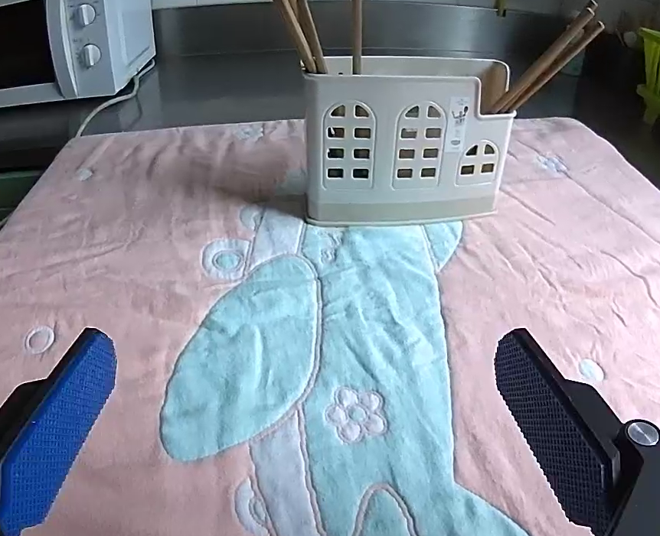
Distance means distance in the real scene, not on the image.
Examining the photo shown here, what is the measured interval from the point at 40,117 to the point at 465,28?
3.350 feet

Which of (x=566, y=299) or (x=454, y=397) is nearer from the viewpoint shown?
(x=454, y=397)

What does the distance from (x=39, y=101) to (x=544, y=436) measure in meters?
0.940

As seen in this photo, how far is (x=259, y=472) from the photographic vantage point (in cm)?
25.1

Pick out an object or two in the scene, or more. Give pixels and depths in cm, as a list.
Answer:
- cream utensil holder (408,148): 39.7 cm
- pink towel (164,302): 35.1 cm
- white microwave (41,49): 66.9 cm

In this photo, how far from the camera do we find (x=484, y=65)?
1.357 ft

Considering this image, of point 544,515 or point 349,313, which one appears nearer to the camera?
point 544,515

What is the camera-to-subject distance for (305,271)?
38.8 cm

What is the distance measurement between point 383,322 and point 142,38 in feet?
2.793

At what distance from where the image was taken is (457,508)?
0.767 ft

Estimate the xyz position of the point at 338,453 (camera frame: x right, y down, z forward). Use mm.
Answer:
(6, 110, 263)

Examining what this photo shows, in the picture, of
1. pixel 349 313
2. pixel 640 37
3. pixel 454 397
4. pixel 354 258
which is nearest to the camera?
pixel 454 397

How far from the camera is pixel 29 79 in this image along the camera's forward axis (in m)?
0.703

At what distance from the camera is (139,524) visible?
21.5 centimetres

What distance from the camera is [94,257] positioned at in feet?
1.273

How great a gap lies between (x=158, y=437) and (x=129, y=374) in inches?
2.23

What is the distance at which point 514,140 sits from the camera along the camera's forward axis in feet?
1.987

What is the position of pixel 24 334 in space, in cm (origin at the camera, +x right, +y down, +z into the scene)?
(-23.4, 6.0, 30.9)
